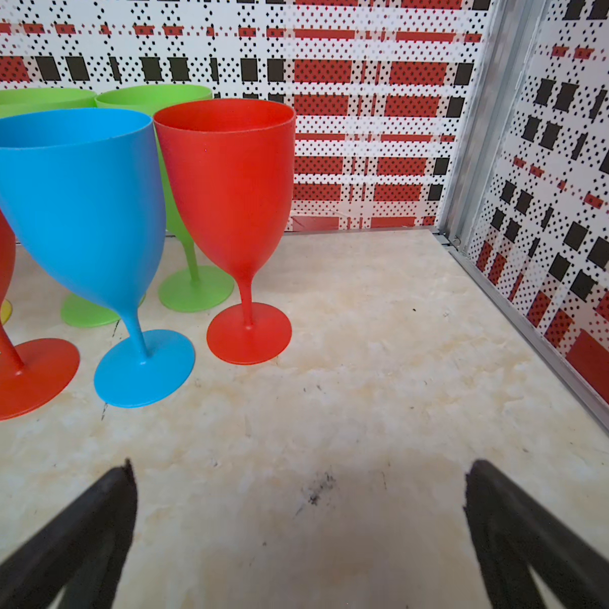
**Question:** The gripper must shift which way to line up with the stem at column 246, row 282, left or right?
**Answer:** Left, judging by the image.

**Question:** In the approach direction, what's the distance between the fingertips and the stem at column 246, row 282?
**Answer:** Around 18 cm forward.

